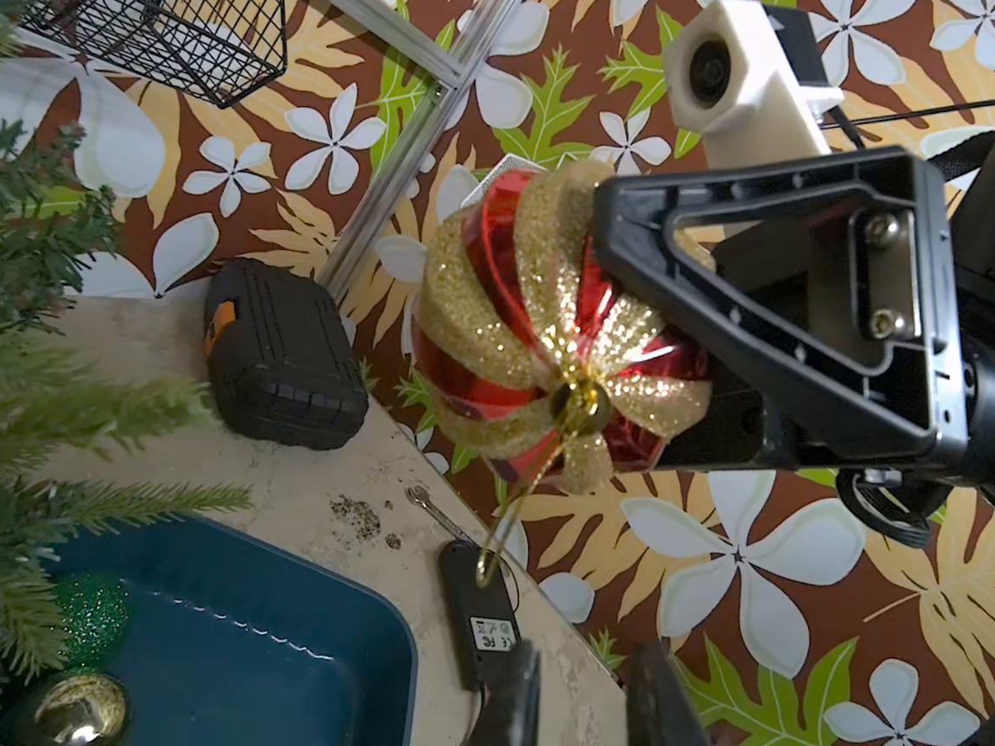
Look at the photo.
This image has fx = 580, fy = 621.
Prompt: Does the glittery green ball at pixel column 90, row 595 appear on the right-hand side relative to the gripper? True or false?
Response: false

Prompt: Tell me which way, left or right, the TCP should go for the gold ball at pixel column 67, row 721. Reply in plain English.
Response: Relative to my fingers, the gold ball at pixel column 67, row 721 is on my left.

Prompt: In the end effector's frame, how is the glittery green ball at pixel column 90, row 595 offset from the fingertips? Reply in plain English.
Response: The fingertips will meet the glittery green ball at pixel column 90, row 595 after a gripper-frame move of 28.6 cm left, 18.3 cm down and 17.5 cm forward.

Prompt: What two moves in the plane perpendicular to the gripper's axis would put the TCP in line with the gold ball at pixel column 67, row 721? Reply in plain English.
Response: The in-plane displacement from the gripper axis to the gold ball at pixel column 67, row 721 amounts to 26.3 cm left and 20.4 cm down.

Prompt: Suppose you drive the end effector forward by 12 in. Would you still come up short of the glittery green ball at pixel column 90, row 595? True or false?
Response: false

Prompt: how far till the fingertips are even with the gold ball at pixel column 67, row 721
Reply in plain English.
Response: To be level with the gold ball at pixel column 67, row 721, the gripper must still advance 12.0 cm.

